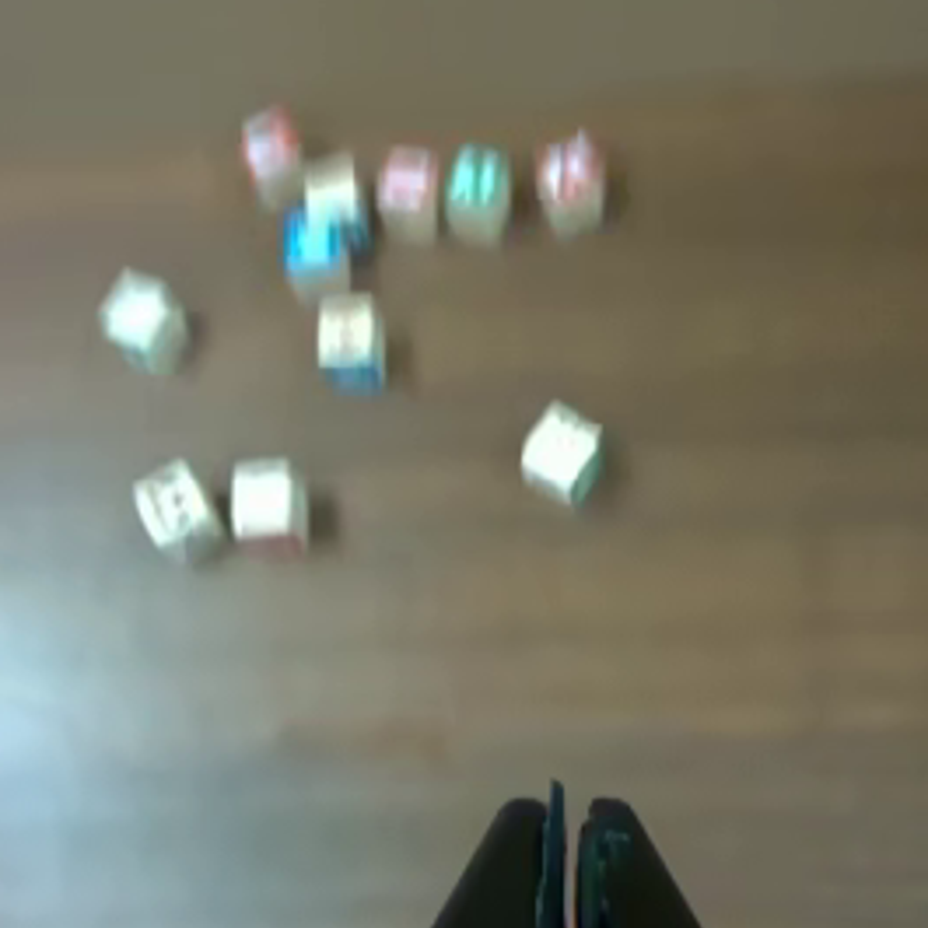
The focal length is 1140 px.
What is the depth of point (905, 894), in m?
0.494
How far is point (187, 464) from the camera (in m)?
0.618
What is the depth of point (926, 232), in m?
0.642
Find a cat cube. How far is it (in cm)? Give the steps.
Pixel: (145, 320)
Edges: (112, 287), (179, 354)
Size in pixels = sqrt((179 - 112)^2 + (354 - 287)^2) = 95 px
True size: about 5.1 cm
Depth = focal length * true size / size in pixels = 1140 * 5.1 / 95 = 61.2 cm
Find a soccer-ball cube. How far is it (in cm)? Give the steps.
Pixel: (481, 190)
Edges: (478, 148), (478, 243)
Size in pixels = 243 - 148 = 95 px
True size: about 5.4 cm
Depth = focal length * true size / size in pixels = 1140 * 5.4 / 95 = 64.8 cm
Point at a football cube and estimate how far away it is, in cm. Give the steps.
Pixel: (348, 313)
Edges: (351, 295), (351, 390)
Size in pixels = 390 - 295 = 95 px
True size: about 5.1 cm
Depth = focal length * true size / size in pixels = 1140 * 5.1 / 95 = 61.2 cm
